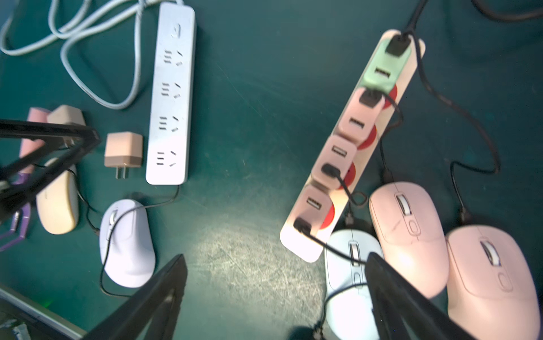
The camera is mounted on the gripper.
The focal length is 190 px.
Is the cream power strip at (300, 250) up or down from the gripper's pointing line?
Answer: Go down.
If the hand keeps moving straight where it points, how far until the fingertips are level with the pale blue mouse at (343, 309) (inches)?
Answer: About 1.8 inches.
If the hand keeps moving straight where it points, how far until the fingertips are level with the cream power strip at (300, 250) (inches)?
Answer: About 3.2 inches.
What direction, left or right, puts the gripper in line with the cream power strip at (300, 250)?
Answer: It's right for the cream power strip at (300, 250).
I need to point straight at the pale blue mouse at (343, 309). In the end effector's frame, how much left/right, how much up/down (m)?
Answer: Go 0.066 metres right and 0.121 metres down.
